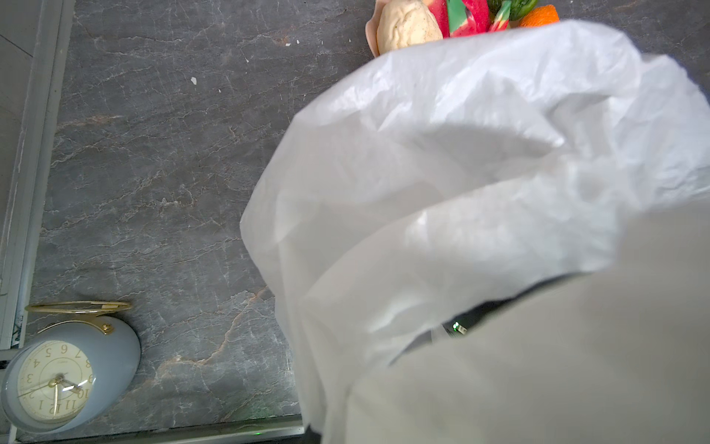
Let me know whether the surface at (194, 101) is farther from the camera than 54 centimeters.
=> no
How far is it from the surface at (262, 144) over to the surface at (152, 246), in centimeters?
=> 16.9 centimeters
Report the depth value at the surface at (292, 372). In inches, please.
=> 11.2 inches
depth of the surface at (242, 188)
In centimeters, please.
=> 30.8 centimeters
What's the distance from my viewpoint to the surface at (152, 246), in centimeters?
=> 28.8 centimeters
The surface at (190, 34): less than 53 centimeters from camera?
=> yes
